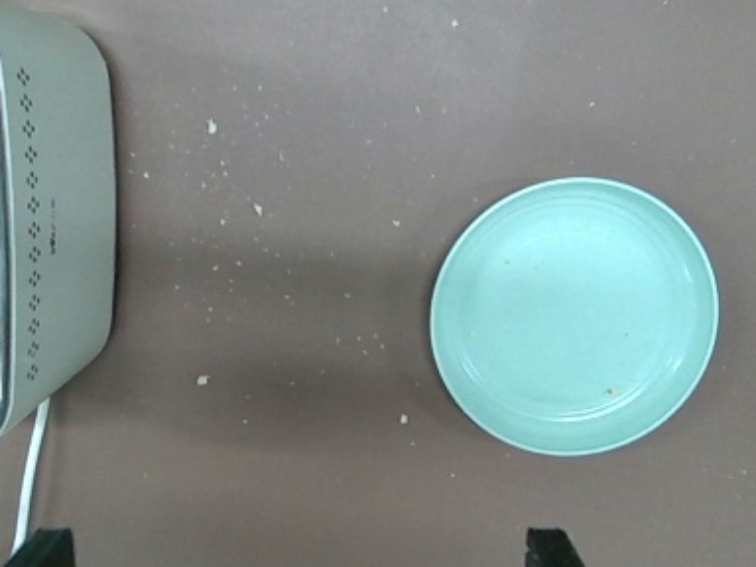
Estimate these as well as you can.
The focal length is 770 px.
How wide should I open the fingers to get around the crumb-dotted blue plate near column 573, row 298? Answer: approximately 19.9 cm
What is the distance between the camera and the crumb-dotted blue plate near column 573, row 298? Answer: approximately 54.3 cm
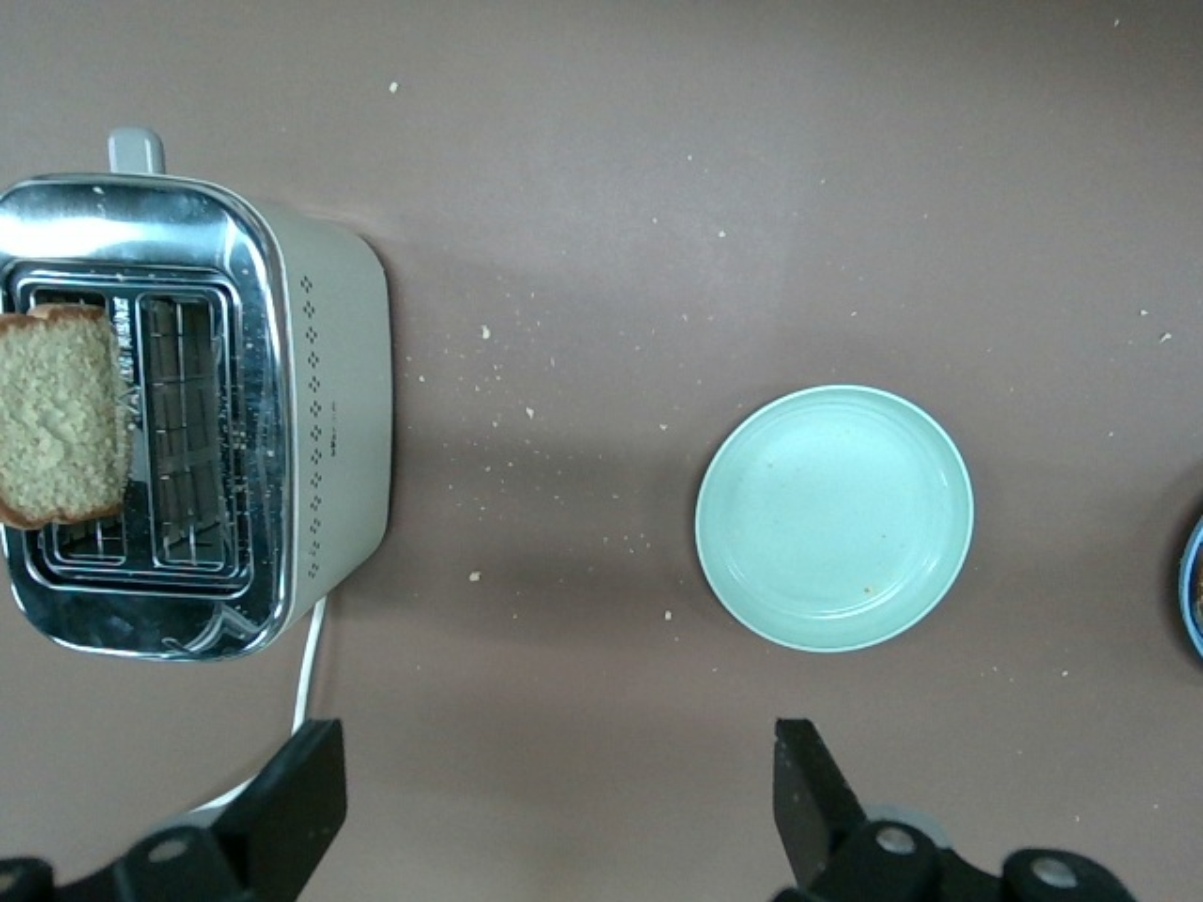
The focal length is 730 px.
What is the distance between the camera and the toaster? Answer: approximately 34.8 cm
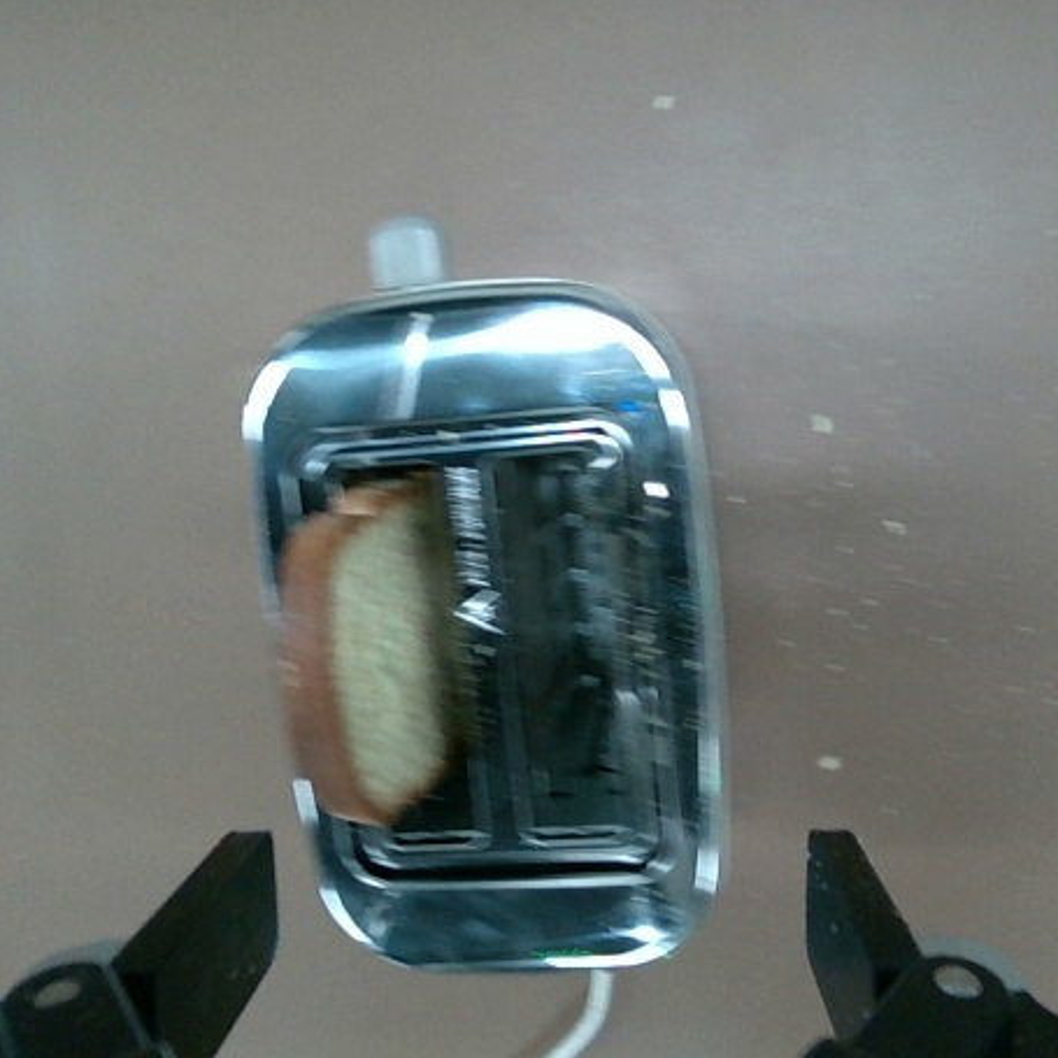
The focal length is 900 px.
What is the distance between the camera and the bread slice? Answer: approximately 28.0 cm
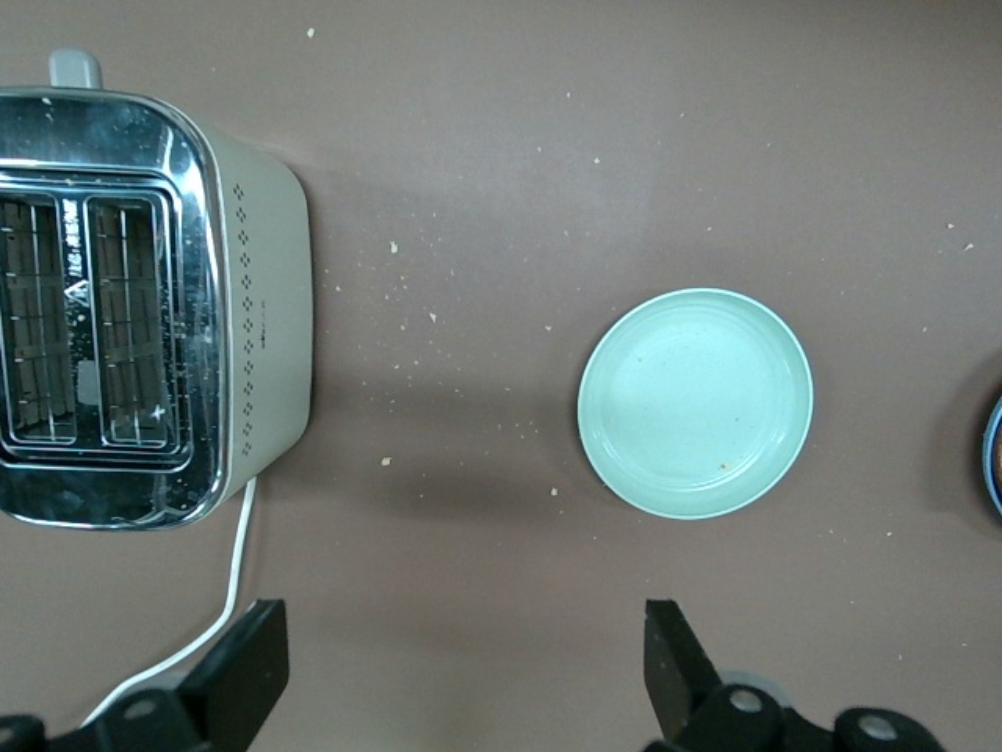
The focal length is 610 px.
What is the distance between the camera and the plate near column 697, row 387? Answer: approximately 52.3 cm
